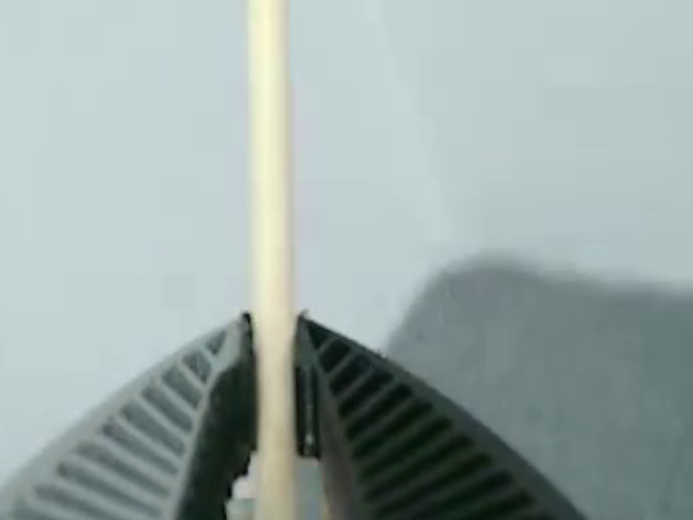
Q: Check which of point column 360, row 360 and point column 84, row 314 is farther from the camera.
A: point column 84, row 314
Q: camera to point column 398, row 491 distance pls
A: approx. 9.6 centimeters
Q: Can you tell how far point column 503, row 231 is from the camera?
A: approx. 79.5 centimeters
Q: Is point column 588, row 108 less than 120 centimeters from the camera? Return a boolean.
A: true
